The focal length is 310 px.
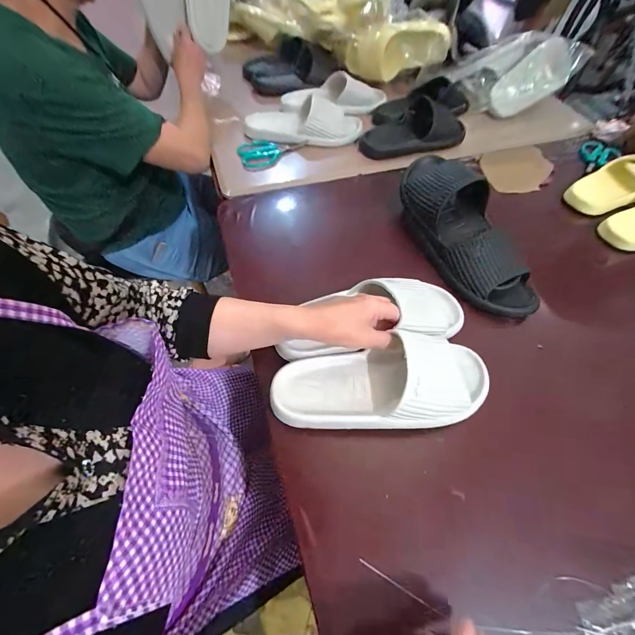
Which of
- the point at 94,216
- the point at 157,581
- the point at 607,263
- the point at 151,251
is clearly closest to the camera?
the point at 157,581

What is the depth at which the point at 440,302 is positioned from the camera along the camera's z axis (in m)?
0.45

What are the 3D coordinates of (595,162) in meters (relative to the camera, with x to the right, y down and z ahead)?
(0.634, -0.353, 0.705)

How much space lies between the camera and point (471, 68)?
0.80 metres

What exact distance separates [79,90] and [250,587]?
0.82 metres

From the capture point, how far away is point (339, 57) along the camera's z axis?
0.83m

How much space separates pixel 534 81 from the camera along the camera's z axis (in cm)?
81.3

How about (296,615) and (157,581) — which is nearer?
(157,581)

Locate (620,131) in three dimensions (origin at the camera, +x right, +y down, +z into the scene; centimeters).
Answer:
(74.1, -45.4, 75.6)

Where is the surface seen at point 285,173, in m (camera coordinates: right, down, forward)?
(-0.068, -0.303, 0.650)

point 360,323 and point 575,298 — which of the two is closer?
point 360,323

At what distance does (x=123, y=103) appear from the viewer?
555 millimetres

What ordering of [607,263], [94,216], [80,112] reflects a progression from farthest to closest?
[94,216] > [607,263] > [80,112]

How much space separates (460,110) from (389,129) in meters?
0.28

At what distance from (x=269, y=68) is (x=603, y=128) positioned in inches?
35.25

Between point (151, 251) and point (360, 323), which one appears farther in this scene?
point (151, 251)

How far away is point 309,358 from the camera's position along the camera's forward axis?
0.40 meters

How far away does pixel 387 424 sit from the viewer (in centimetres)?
35.5

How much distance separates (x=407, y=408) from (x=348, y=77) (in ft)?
2.59

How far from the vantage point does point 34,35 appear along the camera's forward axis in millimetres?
466

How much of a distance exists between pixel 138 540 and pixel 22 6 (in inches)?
32.27

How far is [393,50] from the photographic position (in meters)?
0.76

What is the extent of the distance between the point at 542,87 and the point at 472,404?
94.3 cm
